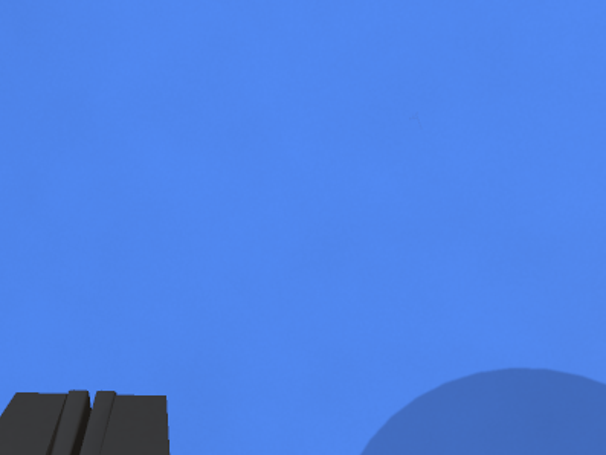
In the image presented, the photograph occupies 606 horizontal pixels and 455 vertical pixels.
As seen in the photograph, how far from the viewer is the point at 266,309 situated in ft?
0.56

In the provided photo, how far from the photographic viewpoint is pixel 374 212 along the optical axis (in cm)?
16.8

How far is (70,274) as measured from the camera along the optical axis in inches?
6.86

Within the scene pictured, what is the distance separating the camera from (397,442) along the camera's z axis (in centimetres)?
17.0

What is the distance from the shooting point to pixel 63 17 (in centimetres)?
17.1

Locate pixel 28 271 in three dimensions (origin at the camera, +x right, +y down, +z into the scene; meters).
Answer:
(-0.066, 0.010, 0.175)

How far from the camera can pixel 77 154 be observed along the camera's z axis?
6.80 inches

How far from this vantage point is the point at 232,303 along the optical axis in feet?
0.56

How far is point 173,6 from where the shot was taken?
0.554 ft

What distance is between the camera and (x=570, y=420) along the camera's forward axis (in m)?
0.17

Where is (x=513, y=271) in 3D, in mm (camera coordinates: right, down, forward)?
(46, 10, 166)
